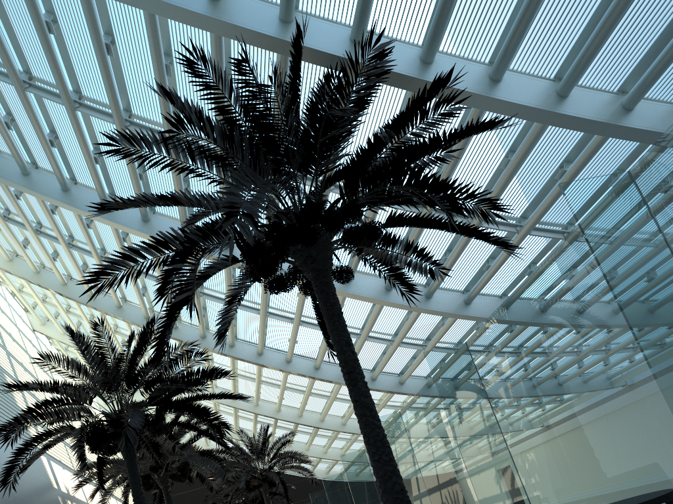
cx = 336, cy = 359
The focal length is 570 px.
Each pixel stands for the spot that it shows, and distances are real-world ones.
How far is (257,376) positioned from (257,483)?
19.4 feet

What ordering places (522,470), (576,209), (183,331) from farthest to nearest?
(183,331)
(522,470)
(576,209)

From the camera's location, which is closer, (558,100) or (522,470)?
(522,470)

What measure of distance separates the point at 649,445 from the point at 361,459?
7.74 m

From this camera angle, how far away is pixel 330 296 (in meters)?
6.74

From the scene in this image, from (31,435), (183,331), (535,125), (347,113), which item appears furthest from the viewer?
(183,331)

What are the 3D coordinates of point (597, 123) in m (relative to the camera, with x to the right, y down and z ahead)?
(3.53, -3.18, 7.75)

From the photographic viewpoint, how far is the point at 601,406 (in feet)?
14.3

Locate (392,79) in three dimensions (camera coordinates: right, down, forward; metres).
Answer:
(0.73, -3.70, 7.57)

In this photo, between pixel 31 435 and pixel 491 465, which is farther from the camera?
pixel 31 435

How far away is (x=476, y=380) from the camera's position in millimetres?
6072

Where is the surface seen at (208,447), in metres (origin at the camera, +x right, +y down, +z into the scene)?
(-7.94, 5.50, 35.43)

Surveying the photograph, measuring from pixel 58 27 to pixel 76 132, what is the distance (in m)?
1.99

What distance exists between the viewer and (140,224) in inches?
509

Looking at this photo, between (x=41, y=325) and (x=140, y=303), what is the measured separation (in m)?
9.21

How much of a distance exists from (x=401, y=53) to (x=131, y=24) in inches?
164

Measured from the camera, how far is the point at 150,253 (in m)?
6.64

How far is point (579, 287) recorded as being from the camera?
168 inches

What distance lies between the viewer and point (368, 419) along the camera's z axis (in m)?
6.26

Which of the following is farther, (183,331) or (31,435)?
(183,331)

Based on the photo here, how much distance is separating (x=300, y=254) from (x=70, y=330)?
587 cm

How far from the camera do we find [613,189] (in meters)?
3.52

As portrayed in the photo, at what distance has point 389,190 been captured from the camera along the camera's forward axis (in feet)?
20.9
